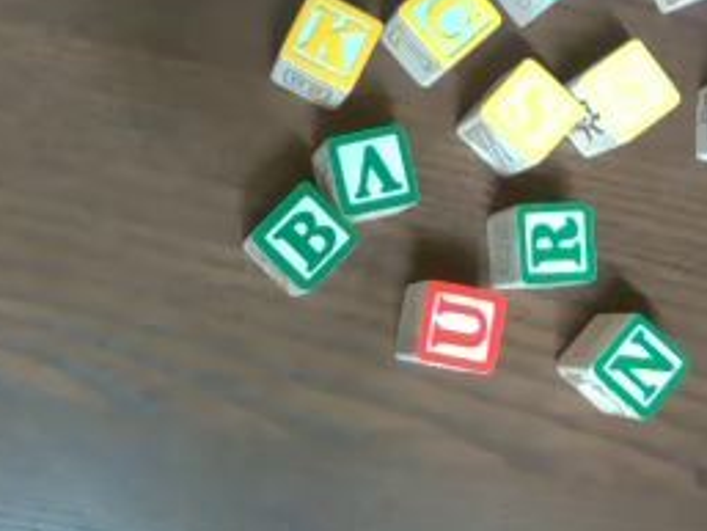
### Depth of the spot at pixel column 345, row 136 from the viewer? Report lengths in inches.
About 13.2 in from the camera.

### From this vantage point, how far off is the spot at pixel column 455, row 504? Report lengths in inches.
14.3 in, roughly.

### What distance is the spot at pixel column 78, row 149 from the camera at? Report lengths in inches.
Roughly 13.5 in from the viewpoint.

